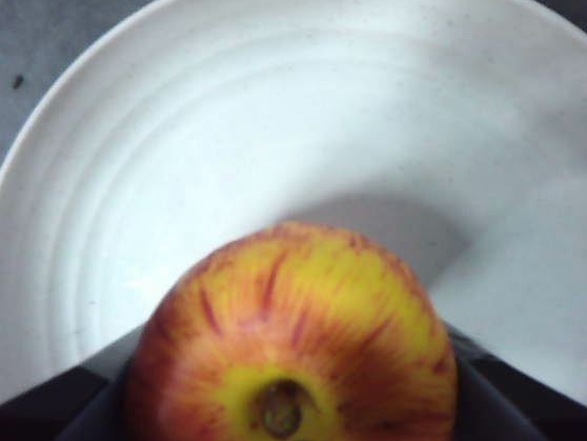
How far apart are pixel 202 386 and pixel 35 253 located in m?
0.088

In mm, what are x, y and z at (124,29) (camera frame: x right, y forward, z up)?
(-42, 119, 47)

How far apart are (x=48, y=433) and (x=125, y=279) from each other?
82 mm

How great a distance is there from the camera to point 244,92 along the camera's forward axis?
14.1 centimetres

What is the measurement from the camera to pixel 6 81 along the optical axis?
0.151 m

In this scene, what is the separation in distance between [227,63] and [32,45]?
63 millimetres

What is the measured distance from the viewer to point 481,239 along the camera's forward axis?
0.136 meters

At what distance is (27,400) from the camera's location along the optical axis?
0.270 feet

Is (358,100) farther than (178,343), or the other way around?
(358,100)

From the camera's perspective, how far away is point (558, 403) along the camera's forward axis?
0.276ft

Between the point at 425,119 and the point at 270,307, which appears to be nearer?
the point at 270,307

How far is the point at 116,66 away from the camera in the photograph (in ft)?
0.413

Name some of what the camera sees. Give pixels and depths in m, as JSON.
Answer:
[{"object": "plate", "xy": [266, 118], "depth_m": 0.142}, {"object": "apple", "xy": [291, 371], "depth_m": 0.079}]

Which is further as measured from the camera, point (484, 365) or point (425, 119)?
point (425, 119)

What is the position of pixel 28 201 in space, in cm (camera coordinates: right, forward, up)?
(-7.4, 13.4, 0.5)

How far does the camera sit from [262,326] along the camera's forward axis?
7.9 cm

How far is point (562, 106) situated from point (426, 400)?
8.8 centimetres

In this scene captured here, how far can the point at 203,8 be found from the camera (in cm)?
12.2
